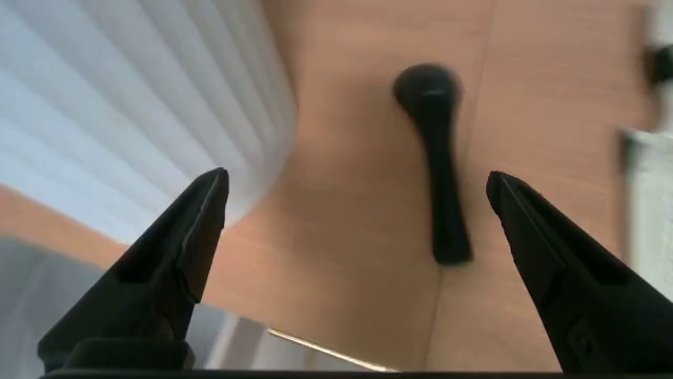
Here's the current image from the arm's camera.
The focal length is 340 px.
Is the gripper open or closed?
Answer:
The gripper is open.
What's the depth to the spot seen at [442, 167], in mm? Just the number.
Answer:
215
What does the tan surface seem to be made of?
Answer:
Wood or a wood-look material.
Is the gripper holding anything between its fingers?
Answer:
No, nothing is gripped between its fingers.
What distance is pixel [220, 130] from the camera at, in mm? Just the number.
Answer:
183
